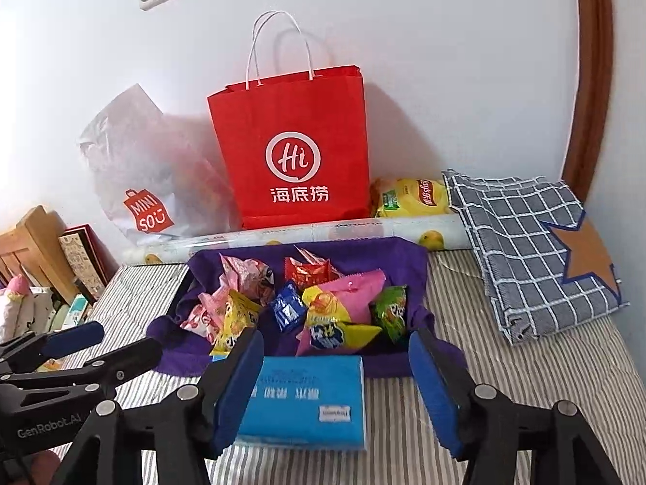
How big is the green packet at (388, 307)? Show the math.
Actual span ≈ 5.9 cm
Edge pixels: (388, 287), (389, 338)
Span in pixels = sqrt((389 - 388)^2 + (338 - 287)^2) = 51 px
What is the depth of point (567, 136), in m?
0.451
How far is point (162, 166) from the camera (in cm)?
40.1
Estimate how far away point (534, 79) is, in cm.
39.0
